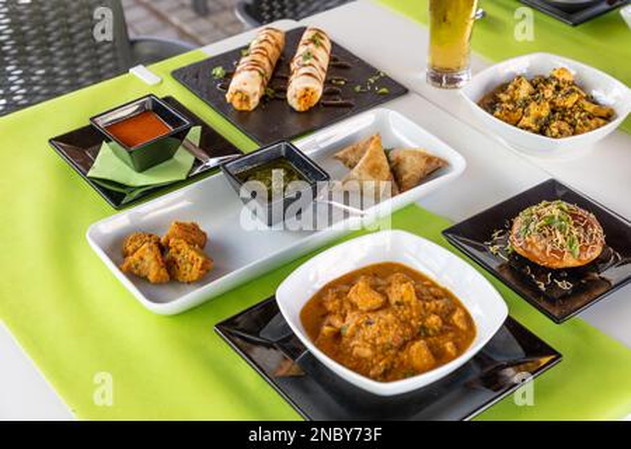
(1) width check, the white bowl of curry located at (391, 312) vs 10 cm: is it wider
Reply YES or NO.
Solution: YES
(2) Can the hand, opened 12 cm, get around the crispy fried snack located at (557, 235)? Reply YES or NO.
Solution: YES
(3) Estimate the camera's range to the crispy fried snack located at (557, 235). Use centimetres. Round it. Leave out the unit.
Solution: 113
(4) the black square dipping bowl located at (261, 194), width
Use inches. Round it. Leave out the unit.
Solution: 3
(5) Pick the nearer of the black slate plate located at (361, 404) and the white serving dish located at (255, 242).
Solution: black slate plate
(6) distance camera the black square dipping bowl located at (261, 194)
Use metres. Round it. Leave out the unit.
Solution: 1.20
